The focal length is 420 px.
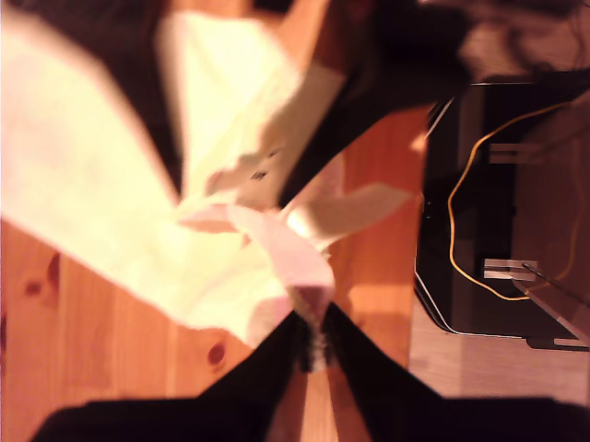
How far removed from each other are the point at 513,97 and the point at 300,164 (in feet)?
2.990

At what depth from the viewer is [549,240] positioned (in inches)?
30.98

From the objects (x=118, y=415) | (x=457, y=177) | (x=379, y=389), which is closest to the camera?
(x=118, y=415)

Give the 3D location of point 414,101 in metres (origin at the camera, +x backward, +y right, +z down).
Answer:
(-0.108, 0.028, -0.033)

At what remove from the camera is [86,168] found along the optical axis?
308mm

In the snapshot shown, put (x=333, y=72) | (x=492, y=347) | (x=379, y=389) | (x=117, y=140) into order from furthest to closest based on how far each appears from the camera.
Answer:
(x=492, y=347) > (x=117, y=140) > (x=333, y=72) > (x=379, y=389)

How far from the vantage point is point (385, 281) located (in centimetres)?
29.9

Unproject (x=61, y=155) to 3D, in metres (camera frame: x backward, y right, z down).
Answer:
(-0.310, -0.180, -0.055)

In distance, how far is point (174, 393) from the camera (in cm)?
32.5

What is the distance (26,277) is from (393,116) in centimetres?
31.1

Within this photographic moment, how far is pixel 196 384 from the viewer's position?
1.056 ft

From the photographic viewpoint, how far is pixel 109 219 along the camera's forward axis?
313mm

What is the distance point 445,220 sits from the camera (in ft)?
3.123

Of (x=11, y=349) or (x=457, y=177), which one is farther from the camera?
(x=457, y=177)

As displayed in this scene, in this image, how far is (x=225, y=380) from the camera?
3.39 inches

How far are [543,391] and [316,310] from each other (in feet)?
4.021

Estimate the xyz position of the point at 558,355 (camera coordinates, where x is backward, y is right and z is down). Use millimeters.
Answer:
(-1093, 660, 332)

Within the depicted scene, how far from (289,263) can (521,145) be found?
0.901 metres

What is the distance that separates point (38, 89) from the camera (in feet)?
0.994

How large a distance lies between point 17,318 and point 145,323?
110 mm

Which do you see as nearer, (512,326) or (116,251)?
(116,251)

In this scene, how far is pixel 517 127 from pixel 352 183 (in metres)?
0.759

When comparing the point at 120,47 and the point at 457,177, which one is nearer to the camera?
the point at 120,47
